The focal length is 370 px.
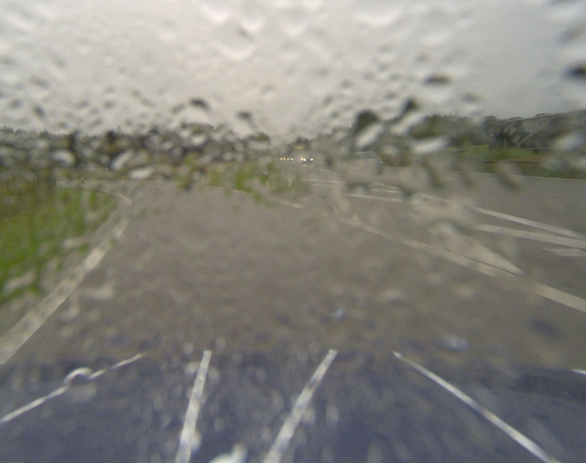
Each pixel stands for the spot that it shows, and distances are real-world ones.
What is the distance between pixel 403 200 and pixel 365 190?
3452 millimetres

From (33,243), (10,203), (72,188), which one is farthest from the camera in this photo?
(72,188)

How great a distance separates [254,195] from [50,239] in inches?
378

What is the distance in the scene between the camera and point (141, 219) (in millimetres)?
10675

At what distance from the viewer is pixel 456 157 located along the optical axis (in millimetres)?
31594

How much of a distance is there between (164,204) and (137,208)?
136cm

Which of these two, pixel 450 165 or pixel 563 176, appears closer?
pixel 563 176

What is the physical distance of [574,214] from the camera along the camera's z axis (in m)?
10.2

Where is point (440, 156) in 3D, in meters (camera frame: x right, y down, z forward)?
(11.87, -6.59, 34.23)

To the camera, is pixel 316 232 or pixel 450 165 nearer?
pixel 316 232

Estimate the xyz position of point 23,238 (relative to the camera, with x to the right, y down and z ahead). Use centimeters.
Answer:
(-675, 28, 820)

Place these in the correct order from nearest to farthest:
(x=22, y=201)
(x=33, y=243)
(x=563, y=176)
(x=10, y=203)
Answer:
(x=33, y=243) → (x=10, y=203) → (x=22, y=201) → (x=563, y=176)

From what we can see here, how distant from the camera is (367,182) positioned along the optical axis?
2127cm

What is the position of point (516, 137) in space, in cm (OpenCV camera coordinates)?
(1926, -881, 3766)

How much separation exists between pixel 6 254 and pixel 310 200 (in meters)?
9.78

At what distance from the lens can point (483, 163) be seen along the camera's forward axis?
2689 centimetres

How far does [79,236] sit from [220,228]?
131 inches

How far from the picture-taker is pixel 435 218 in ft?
32.4

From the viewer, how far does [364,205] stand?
1211 centimetres

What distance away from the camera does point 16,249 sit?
7252 mm

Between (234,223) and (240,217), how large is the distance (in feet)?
2.75

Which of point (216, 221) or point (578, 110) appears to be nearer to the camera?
point (216, 221)

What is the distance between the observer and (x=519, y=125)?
37.4m
